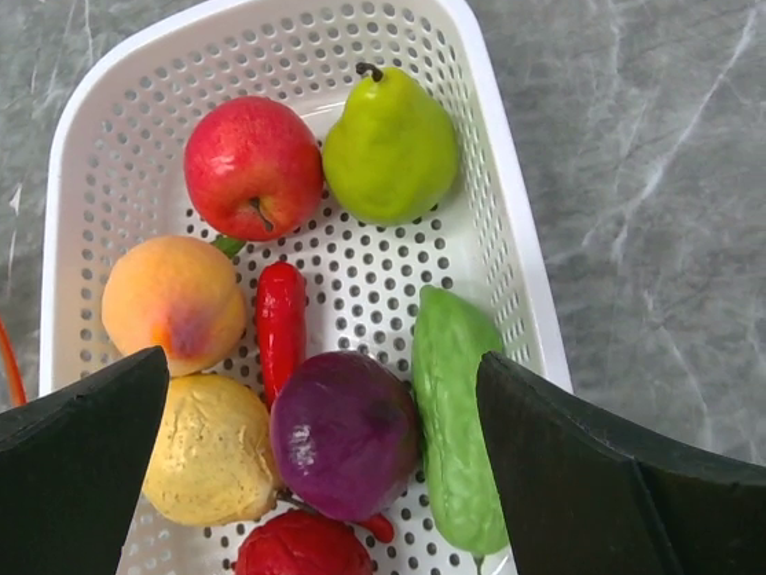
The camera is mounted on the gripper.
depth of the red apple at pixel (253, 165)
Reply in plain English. From the lens, the red apple at pixel (253, 165) is about 0.278 m away.
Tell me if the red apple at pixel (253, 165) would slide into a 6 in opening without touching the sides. yes
